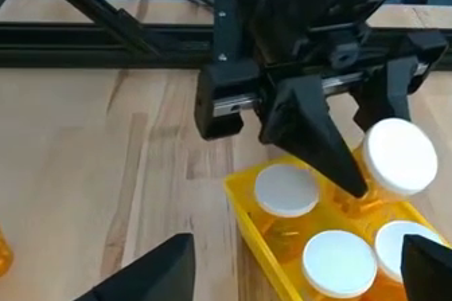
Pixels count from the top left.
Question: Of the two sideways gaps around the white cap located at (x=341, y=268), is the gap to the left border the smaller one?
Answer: No

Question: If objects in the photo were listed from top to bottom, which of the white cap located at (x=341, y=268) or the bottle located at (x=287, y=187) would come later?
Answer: The white cap

